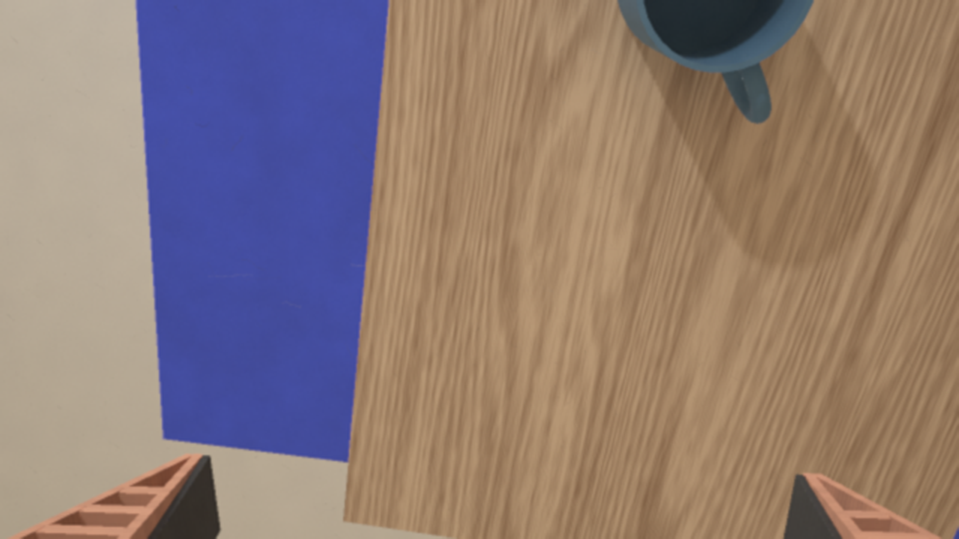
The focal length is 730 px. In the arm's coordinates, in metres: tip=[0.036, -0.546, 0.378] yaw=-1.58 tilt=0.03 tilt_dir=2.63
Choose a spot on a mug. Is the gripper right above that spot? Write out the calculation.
Mug: pixel (721, 39)
Where the gripper would land: (514, 142)
Offset right in the picture ≈ 0.113 m
Offset up in the picture ≈ 0.061 m
Picture right, in the arm's axes = (cos(yaw), sin(yaw)) = (cos(-1.58), sin(-1.58)) = (-0.009, -1.000)
Picture up, in the arm's axes = (-sin(yaw), cos(yaw)) = (1.000, -0.009)
Move = offset right × picture right + offset up × picture up = 0.113 × (-0.009, -1.000) + 0.061 × (1.000, -0.009) = (0.060, -0.114) m
Target = tip + move = (0.036, -0.546) + (0.060, -0.114) = (0.096, -0.660) m
Distance to move = √(0.060² + (-0.114)²) = 0.129 m
Lined up (within 0.02 m)? 0.129 ≥ 0.02, so no
